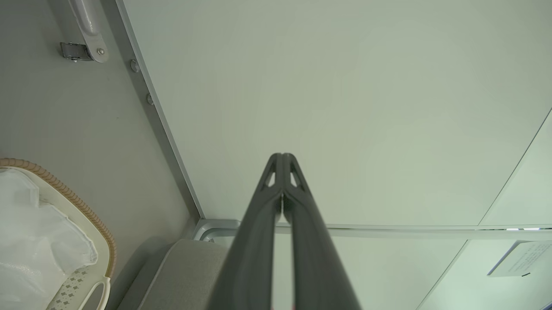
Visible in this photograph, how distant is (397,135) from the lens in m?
0.63

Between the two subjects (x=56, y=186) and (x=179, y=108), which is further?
(x=179, y=108)

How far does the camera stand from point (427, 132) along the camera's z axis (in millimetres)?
609

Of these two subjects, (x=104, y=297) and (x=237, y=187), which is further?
(x=237, y=187)

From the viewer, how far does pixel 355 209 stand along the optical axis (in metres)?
0.82

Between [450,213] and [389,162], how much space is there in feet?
1.22

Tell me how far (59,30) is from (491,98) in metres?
1.05

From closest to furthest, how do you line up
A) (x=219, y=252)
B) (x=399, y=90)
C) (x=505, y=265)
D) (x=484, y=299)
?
(x=399, y=90)
(x=219, y=252)
(x=505, y=265)
(x=484, y=299)

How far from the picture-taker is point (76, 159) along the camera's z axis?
0.46 metres

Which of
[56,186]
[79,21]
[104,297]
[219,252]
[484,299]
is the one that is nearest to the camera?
[56,186]

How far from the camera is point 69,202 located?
0.33 metres

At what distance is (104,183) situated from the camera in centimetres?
53.5

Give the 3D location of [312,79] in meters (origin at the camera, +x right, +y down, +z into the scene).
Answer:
(0.092, -0.180, 0.563)

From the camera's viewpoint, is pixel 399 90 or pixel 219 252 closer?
pixel 399 90

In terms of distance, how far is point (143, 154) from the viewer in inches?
26.79

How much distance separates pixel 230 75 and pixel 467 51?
1.931 feet

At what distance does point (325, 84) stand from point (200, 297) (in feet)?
2.10

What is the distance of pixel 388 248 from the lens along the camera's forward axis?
91.9 cm

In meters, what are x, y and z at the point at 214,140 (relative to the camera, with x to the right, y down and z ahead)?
(-0.212, -0.021, 0.701)

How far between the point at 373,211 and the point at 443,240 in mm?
355

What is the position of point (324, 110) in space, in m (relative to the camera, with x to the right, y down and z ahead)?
(0.135, -0.104, 0.608)

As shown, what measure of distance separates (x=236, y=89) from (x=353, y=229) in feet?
2.43

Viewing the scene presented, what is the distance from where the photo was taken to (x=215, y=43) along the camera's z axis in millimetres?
535
